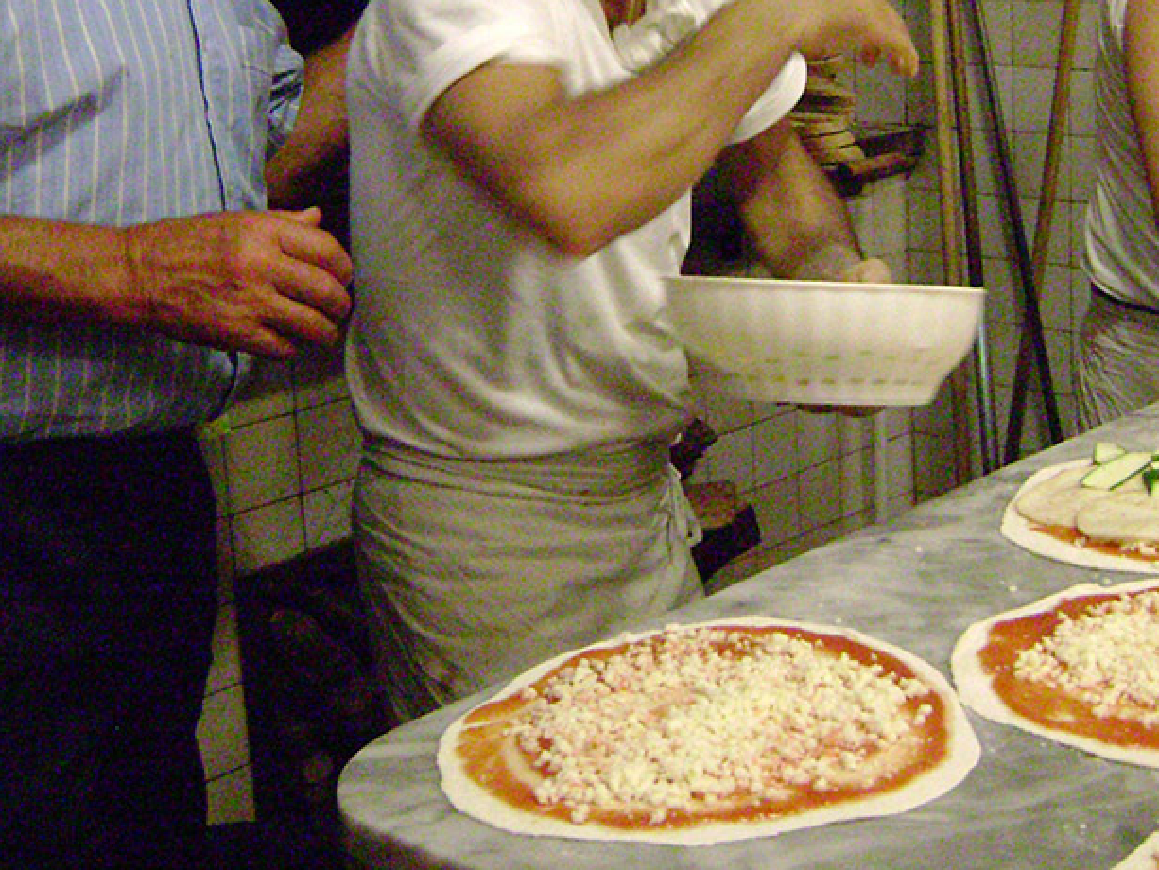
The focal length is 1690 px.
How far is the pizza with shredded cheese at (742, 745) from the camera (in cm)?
123.6
